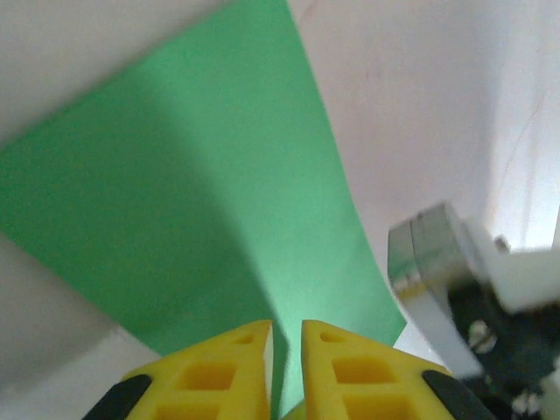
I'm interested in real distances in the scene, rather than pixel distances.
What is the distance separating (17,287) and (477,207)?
0.296m

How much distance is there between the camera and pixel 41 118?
0.075 meters

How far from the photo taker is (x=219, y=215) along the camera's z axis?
11.1 centimetres

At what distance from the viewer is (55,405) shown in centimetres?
8.8

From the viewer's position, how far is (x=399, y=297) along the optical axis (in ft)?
0.292

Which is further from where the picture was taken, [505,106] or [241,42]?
[505,106]

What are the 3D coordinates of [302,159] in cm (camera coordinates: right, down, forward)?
(0.8, -1.9, 13.2)

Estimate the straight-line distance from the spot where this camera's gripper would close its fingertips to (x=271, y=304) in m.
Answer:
0.042

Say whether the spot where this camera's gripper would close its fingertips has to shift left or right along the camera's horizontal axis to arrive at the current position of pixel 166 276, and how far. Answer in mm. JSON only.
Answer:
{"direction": "left", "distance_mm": 36}

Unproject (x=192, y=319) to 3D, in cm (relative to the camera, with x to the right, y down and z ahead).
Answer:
(-2.9, 3.6, 11.2)

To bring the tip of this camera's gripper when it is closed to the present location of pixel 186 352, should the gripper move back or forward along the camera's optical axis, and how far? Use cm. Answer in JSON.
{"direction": "back", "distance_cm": 2.1}

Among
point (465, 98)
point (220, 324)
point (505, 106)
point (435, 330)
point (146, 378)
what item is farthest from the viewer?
point (505, 106)

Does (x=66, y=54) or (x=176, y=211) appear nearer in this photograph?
(x=66, y=54)

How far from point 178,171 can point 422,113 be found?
0.144 m

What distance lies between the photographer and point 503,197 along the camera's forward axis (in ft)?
1.043

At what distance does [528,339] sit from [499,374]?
0.043 ft

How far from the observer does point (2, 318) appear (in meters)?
0.077

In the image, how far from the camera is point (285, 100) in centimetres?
12.1

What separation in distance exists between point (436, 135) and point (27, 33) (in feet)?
0.643

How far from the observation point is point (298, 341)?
5.98 inches

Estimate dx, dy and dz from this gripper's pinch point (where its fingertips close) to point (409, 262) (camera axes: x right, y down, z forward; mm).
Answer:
(35, -20, 3)

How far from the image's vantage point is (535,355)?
0.080m

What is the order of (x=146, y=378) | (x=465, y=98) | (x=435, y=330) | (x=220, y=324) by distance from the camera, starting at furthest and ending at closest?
(x=465, y=98) > (x=220, y=324) > (x=435, y=330) > (x=146, y=378)

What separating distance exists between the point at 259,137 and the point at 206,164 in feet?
0.072

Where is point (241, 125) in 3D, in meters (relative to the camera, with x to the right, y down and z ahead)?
(-0.013, -0.027, 0.110)

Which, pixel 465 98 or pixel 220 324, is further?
pixel 465 98
